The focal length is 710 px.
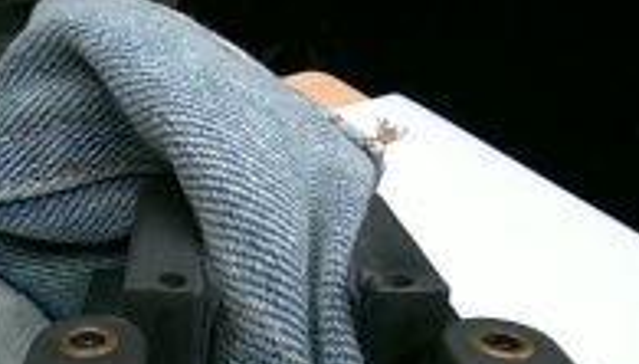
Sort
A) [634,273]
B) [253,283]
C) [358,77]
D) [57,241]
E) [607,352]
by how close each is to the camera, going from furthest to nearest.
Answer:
1. [358,77]
2. [634,273]
3. [607,352]
4. [57,241]
5. [253,283]

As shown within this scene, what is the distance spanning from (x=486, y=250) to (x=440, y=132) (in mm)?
168

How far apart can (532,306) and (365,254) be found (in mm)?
445

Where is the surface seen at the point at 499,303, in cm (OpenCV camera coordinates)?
(11.9, 8.3, 50.3)

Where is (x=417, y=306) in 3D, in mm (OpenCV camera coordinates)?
(11, 15, 85)

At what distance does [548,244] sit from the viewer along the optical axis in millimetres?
576

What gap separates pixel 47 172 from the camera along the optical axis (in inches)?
3.89

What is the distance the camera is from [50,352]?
0.219ft

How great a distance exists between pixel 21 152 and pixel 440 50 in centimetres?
128.0

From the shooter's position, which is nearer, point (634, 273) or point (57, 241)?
point (57, 241)

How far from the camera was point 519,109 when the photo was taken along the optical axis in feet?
4.021

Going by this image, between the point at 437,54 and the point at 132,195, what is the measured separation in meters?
1.280

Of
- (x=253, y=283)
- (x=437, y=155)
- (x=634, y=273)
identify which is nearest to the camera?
(x=253, y=283)

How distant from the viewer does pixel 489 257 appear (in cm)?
54.3

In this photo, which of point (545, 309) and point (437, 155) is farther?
point (437, 155)

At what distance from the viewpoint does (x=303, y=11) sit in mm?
1541

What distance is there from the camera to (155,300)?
7.6cm

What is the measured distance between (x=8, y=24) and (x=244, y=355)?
2.328 meters

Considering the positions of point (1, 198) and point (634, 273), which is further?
point (634, 273)

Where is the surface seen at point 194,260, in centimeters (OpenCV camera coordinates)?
(-1.5, 0.9, 8.4)

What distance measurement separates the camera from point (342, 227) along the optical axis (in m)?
0.094

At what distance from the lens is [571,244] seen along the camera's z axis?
58.4cm
